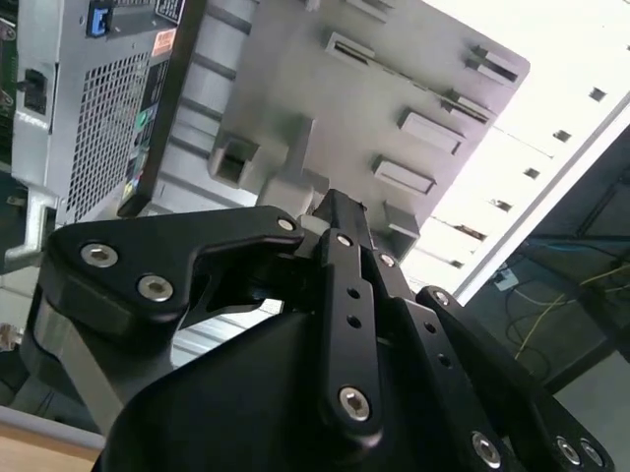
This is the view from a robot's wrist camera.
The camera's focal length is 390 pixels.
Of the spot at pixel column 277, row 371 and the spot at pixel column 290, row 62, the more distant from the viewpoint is the spot at pixel column 290, row 62.
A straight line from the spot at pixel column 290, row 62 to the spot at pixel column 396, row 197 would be 15.4 cm long.
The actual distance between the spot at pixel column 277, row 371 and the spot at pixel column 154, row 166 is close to 32.9 cm.
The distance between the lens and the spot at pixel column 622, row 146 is 108.9 cm.
